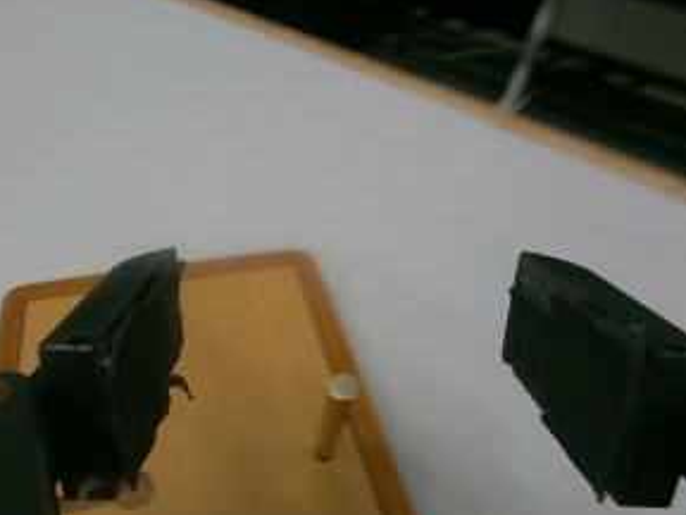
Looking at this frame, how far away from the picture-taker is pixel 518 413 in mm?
206

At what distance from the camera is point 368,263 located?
0.25 meters

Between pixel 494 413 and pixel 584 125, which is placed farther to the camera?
pixel 584 125

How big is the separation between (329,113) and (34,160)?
181mm

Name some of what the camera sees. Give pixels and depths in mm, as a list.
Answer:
- small wooden peg (334, 416): 139 mm

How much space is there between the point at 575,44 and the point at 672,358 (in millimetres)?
1723

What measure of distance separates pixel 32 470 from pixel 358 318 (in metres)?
0.18

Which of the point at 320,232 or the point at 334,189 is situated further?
the point at 334,189

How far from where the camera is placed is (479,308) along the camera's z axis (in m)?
0.24

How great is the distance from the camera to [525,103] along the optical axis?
5.503ft

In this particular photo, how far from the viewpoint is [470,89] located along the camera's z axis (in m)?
1.77

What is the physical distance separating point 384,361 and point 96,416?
15.9 centimetres

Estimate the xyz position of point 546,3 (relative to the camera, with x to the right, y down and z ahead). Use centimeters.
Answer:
(56.8, -71.4, 151.8)

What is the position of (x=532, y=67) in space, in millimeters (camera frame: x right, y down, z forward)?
(572, -578, 1643)

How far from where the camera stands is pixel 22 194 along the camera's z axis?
0.25 metres

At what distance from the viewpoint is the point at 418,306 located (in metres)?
0.24

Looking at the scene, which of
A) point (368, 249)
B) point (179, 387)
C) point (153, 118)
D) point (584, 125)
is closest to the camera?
point (179, 387)

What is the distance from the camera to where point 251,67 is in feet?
1.22
